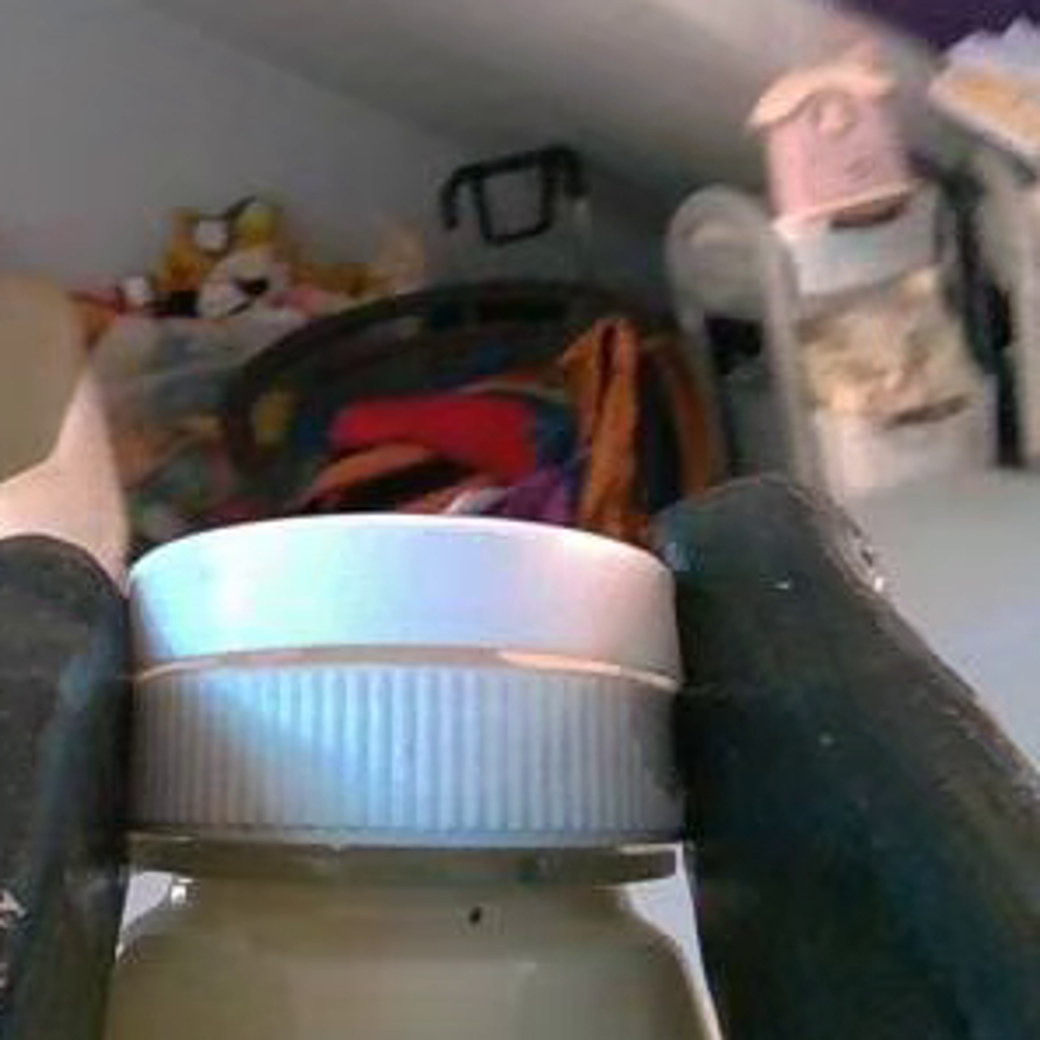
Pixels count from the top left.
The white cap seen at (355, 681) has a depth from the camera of 8 centimeters.
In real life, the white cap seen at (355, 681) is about 3 centimeters long.
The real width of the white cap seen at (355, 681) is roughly 2 centimeters.
